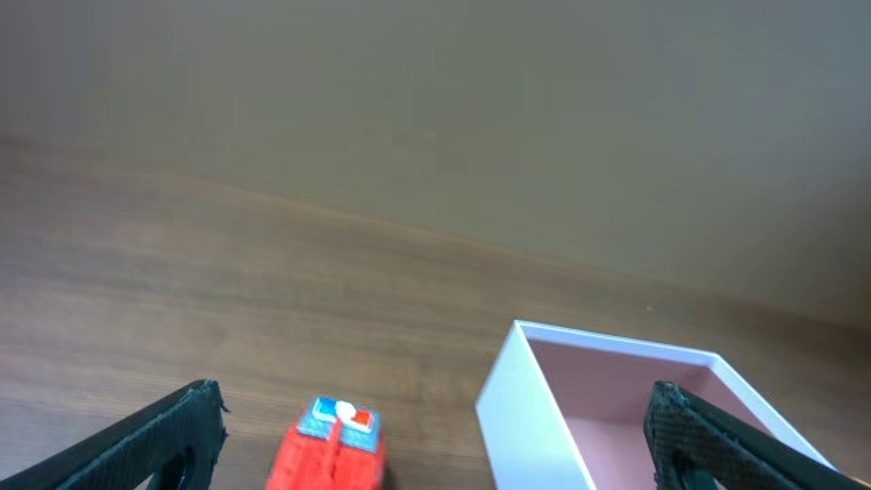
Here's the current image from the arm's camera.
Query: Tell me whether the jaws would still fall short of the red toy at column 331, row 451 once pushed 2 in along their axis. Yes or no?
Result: yes
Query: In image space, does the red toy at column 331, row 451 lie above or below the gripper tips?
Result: In the camera image, the red toy at column 331, row 451 is below the gripper tips.
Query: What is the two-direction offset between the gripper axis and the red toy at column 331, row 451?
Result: You'd move 4.9 cm left and 10.9 cm down.
